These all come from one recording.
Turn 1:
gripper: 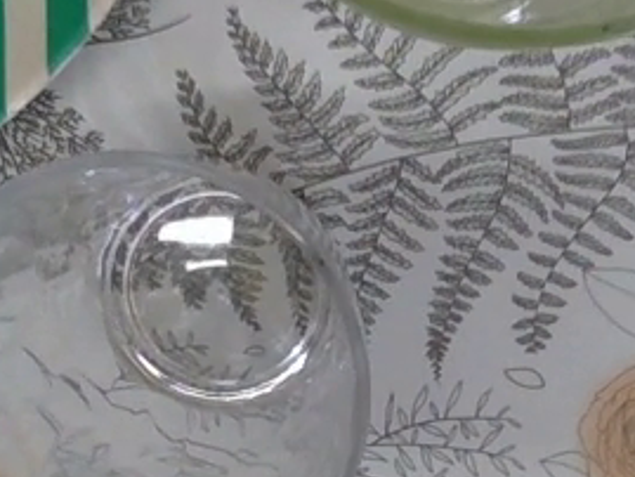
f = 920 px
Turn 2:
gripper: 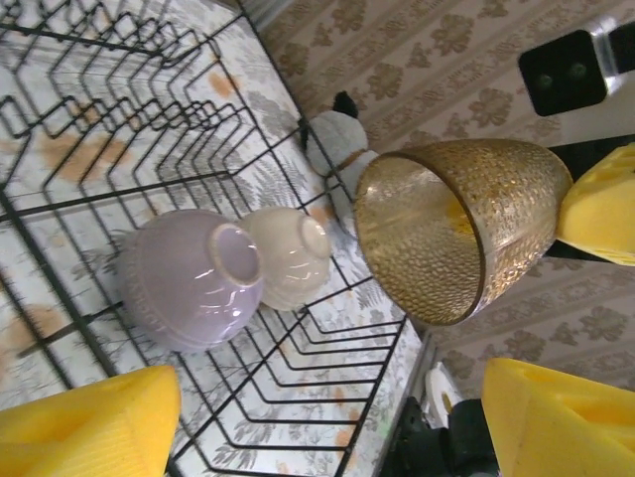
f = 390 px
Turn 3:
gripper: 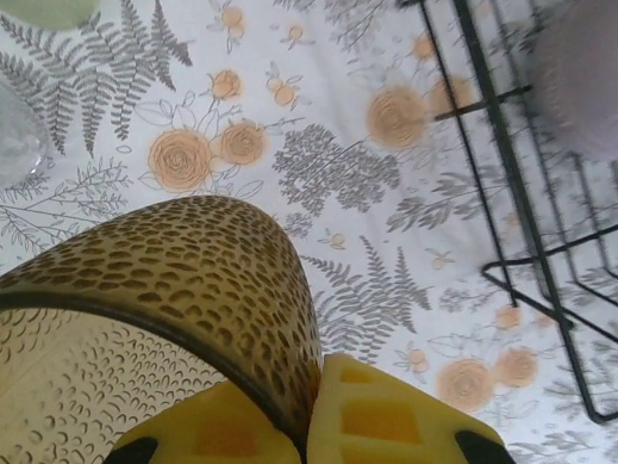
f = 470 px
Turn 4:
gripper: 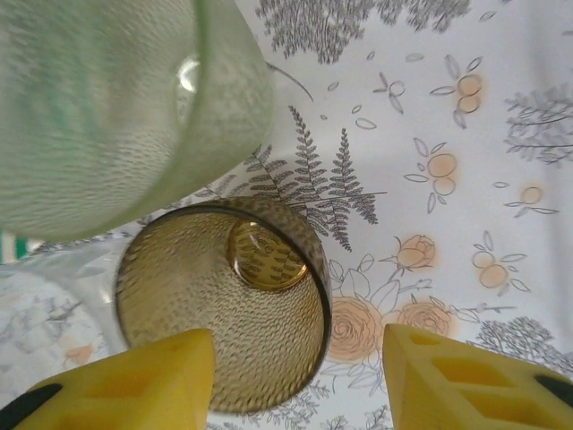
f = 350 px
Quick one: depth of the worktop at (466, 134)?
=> ~16.1 cm
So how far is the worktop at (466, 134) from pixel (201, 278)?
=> ~14.2 cm
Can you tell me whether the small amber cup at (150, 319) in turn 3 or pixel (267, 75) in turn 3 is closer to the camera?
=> The small amber cup at (150, 319) in turn 3
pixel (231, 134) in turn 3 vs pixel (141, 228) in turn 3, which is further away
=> Pixel (231, 134) in turn 3
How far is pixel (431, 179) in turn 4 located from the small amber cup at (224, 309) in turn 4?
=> ~11.8 cm
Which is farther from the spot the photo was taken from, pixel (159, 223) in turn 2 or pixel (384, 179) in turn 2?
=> Pixel (159, 223) in turn 2
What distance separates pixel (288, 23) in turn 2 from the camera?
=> ~76.6 cm
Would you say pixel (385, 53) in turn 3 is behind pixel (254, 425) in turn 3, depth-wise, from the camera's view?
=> Yes
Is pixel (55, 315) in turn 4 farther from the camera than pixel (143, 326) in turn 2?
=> No
